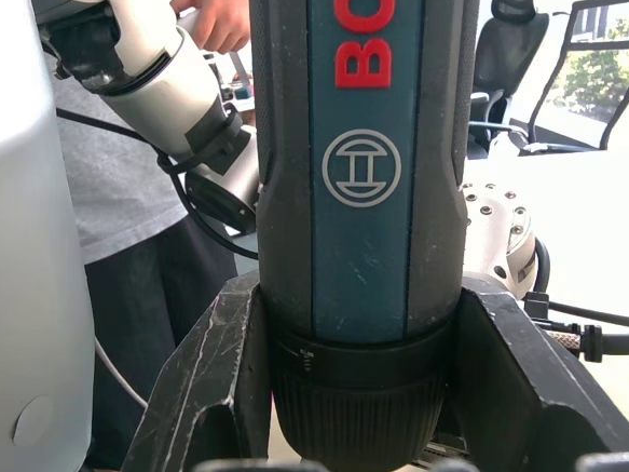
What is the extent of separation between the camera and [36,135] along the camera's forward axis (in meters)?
0.15

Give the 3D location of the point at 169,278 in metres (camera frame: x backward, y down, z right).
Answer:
(-0.636, 0.064, -0.217)

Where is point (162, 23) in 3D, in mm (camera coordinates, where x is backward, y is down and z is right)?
(-222, -112, -80)

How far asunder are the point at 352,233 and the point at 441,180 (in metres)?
0.02

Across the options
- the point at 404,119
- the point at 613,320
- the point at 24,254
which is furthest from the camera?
the point at 613,320

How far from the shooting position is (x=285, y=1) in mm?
60

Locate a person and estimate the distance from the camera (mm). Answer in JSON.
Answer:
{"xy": [120, 194], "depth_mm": 522}

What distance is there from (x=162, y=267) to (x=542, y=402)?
628 mm

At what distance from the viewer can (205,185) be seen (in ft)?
0.88

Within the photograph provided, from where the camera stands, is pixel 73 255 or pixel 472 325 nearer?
pixel 472 325

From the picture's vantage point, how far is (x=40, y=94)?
15.7 centimetres

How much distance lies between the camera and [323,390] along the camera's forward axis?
75 millimetres

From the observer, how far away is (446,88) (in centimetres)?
6.2

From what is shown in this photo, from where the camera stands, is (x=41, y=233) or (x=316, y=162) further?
(x=41, y=233)

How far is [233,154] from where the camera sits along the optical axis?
273 mm

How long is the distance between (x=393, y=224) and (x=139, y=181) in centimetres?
52.5

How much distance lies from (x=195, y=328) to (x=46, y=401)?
0.506ft

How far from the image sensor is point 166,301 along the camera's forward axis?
0.65 m
